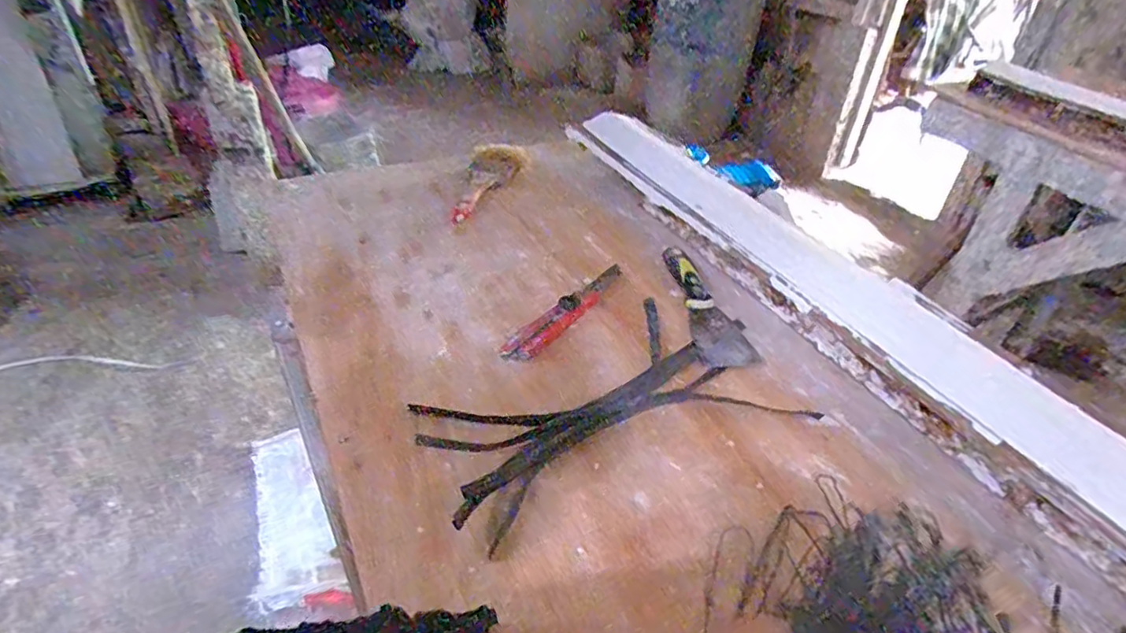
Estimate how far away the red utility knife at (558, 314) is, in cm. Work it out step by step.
Opposite edges: (505, 359), (619, 266)
True size across the view: about 15.1 cm
Size in pixels = sqrt((619 - 505)^2 + (359 - 266)^2) = 147 px
Focal length: about 590 px
Depth = focal length * true size / size in pixels = 590 * 15.1 / 147 = 60.6 cm
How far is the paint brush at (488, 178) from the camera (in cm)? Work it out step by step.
Opposite edges: (450, 218), (526, 152)
True size across the view: about 13.7 cm
Size in pixels = sqrt((526 - 450)^2 + (218 - 152)^2) = 101 px
Depth = focal length * true size / size in pixels = 590 * 13.7 / 101 = 80.0 cm
